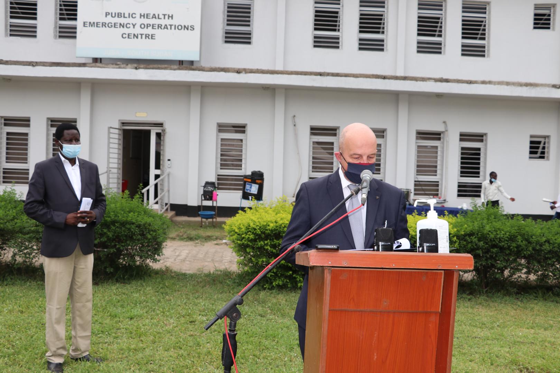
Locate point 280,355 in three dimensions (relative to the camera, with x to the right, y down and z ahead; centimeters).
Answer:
(0, 169, 489)

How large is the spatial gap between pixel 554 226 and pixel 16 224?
807 centimetres

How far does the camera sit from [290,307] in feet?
21.1

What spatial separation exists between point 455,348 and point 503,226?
104 inches

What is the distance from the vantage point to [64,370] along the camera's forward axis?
4426 mm

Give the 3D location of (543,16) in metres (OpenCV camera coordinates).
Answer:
(8.71, -5.65, 16.12)

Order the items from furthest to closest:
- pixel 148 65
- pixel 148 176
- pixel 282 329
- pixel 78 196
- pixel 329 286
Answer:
1. pixel 148 176
2. pixel 148 65
3. pixel 282 329
4. pixel 78 196
5. pixel 329 286

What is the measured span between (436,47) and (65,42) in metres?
11.8

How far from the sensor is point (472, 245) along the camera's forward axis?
23.2ft

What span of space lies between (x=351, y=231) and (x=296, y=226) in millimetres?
308

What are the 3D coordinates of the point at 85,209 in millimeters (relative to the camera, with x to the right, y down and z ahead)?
(-1835, 213, 4590)

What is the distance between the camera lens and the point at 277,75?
46.9ft

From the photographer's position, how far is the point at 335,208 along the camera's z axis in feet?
7.53

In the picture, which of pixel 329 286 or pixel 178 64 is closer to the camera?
pixel 329 286

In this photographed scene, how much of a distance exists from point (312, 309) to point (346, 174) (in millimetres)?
854

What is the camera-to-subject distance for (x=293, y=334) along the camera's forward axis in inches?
215

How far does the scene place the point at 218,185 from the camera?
51.4ft

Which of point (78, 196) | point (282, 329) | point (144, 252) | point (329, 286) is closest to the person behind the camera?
point (329, 286)

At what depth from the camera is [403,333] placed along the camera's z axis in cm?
205

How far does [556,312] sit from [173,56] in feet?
39.3

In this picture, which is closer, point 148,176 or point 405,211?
point 405,211

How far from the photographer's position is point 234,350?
2.51 metres
